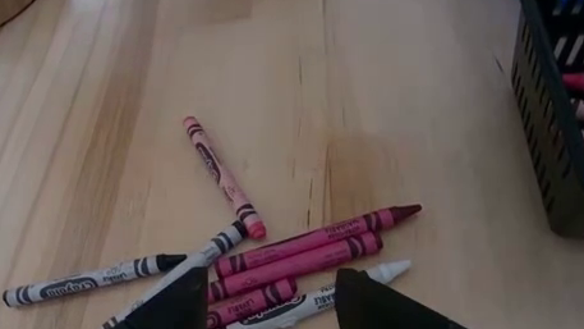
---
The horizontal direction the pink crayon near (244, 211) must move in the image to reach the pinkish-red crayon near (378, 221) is right.
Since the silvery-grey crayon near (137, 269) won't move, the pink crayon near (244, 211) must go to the left in the image to meet it.
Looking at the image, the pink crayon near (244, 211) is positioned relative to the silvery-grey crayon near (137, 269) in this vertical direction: up.
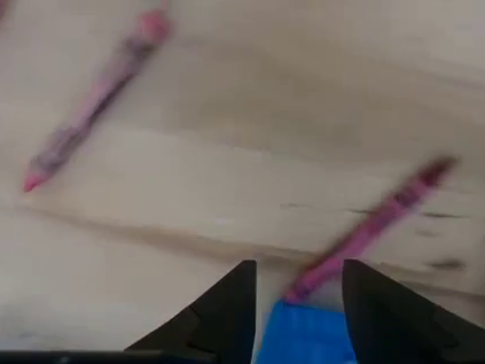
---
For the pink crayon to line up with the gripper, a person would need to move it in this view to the left.
